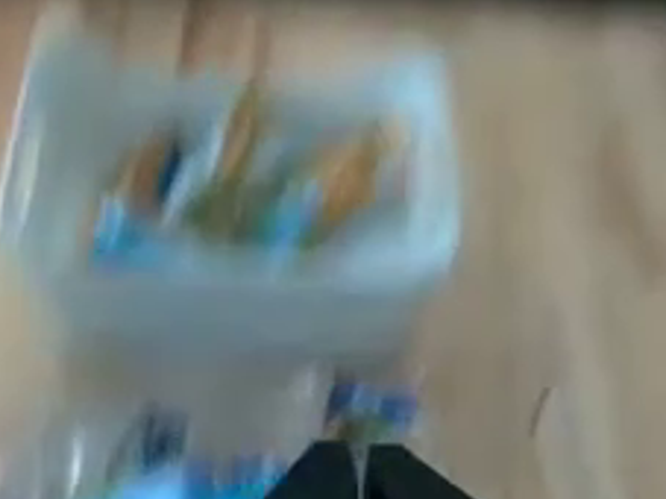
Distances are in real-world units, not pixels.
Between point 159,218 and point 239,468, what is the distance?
11.8 cm

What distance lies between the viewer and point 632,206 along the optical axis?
1.746 feet

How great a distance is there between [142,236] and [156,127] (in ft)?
0.30

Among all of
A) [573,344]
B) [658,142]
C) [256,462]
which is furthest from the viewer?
[658,142]

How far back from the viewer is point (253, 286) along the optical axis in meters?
0.40

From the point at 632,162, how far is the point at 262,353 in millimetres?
248

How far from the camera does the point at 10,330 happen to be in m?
0.45

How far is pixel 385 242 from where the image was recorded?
481mm

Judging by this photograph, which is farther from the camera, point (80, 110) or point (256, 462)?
point (80, 110)

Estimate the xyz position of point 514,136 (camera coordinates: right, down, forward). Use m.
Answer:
(0.102, -0.063, 0.555)

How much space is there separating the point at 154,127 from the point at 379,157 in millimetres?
118

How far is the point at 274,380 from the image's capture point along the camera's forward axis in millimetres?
435

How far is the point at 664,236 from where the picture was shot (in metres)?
0.52

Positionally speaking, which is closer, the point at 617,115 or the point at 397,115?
the point at 397,115

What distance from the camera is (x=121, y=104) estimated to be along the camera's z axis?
485 mm

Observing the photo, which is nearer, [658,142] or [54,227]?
[54,227]

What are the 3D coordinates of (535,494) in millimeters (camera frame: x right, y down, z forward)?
(90, 110, 424)

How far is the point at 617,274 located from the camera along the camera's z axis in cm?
50.3

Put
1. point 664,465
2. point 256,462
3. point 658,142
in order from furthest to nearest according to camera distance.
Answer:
point 658,142, point 664,465, point 256,462

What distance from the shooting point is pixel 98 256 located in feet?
1.26

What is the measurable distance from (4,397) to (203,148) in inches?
5.91

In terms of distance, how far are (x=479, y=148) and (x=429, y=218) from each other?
0.12 metres

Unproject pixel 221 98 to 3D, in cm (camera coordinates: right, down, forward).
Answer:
(-5.7, -7.6, 48.6)
